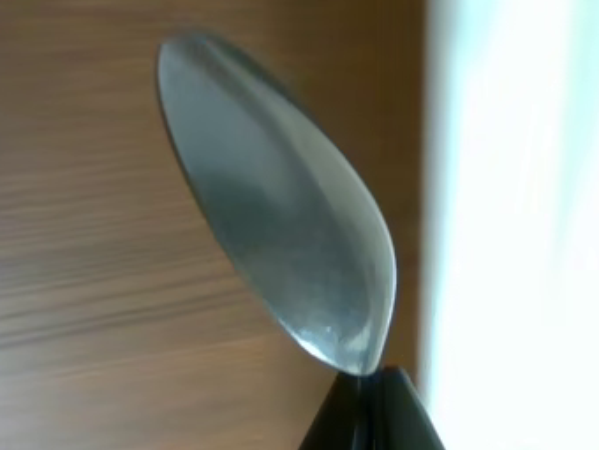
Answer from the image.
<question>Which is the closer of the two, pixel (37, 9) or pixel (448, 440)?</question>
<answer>Pixel (37, 9).</answer>
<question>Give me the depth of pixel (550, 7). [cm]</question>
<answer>17.3 cm.</answer>
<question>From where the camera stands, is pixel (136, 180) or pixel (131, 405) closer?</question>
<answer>Pixel (136, 180).</answer>
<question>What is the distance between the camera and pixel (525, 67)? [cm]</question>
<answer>18.2 cm.</answer>
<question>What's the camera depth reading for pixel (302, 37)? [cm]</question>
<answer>17.0 cm.</answer>
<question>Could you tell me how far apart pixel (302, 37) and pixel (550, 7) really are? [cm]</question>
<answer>8.2 cm.</answer>
